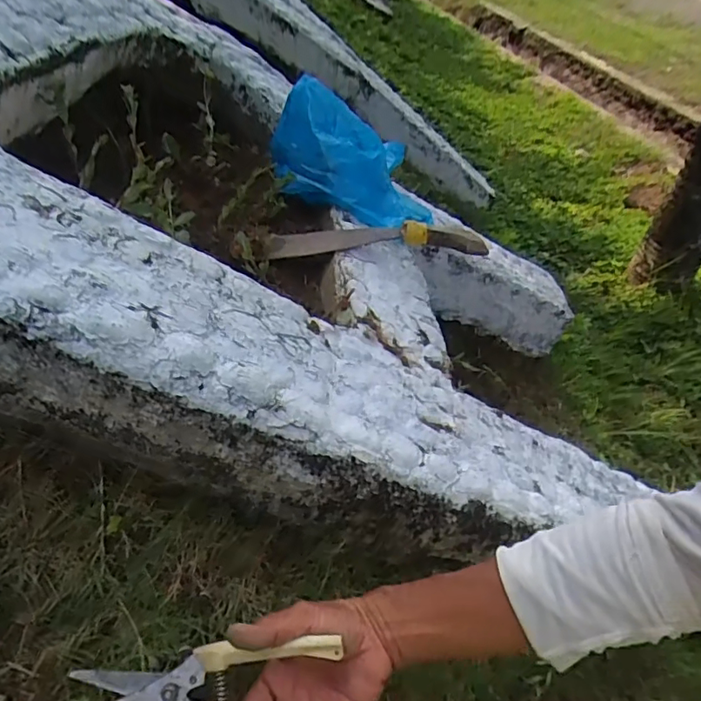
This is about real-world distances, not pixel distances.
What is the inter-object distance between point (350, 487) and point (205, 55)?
2.231ft

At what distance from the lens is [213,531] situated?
44.7 cm

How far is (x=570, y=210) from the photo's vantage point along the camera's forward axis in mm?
2284

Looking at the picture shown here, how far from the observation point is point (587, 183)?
252.0 centimetres

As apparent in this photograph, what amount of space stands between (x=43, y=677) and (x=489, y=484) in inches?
15.29

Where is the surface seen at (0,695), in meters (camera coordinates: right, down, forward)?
(-0.229, 0.226, 0.351)

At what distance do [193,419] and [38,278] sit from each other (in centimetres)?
14.0

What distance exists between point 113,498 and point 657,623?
1.267 ft

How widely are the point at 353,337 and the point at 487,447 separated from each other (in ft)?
0.609

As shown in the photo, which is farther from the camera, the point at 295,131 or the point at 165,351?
the point at 295,131

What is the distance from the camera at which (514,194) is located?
2.244 meters

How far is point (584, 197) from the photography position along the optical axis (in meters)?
2.366

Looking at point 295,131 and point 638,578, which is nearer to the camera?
point 638,578

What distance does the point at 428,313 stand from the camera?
0.692m

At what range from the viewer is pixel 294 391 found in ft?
1.439

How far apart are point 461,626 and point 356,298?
0.349m

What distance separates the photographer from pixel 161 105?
2.512 ft

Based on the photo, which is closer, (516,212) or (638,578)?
(638,578)

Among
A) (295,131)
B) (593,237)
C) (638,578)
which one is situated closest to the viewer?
(638,578)

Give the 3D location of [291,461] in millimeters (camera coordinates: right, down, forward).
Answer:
(-48, 90, 434)

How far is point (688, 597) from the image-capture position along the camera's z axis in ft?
1.068

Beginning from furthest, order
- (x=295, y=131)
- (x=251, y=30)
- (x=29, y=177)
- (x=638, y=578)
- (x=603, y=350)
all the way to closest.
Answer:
(x=603, y=350) → (x=251, y=30) → (x=295, y=131) → (x=29, y=177) → (x=638, y=578)

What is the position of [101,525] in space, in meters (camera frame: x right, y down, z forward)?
(-0.186, 0.131, 0.401)
